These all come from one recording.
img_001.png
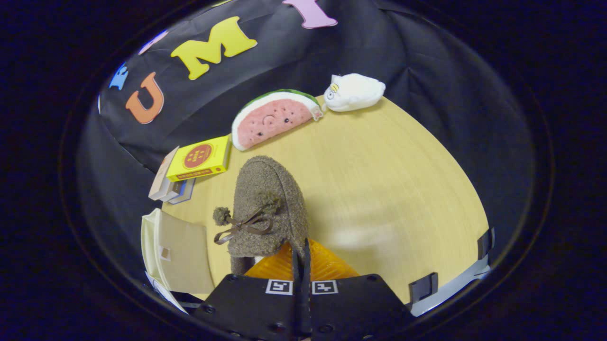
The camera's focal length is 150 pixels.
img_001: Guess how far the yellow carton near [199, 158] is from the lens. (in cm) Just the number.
44.9

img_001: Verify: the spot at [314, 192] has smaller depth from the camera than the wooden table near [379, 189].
no

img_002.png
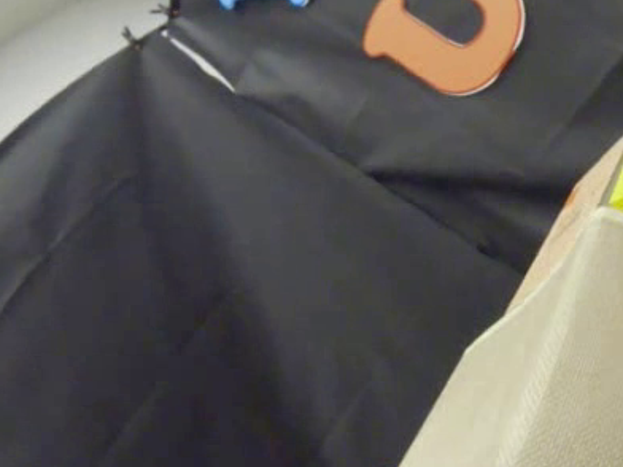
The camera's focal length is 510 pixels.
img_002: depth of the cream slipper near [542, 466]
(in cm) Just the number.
11.2

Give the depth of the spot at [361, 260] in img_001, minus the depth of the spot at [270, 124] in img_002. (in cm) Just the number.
-98.0

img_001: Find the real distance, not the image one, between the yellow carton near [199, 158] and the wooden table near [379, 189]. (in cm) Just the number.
56.9

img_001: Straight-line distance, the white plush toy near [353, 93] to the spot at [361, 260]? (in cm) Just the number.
46.4

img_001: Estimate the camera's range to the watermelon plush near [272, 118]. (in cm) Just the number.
41.1

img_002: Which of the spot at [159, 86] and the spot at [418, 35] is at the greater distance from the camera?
spot at [159, 86]

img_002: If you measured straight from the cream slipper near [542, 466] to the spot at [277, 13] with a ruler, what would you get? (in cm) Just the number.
114.3

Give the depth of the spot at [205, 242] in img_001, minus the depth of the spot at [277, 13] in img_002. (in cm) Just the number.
-72.4

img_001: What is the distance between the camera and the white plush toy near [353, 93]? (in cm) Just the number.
36.1

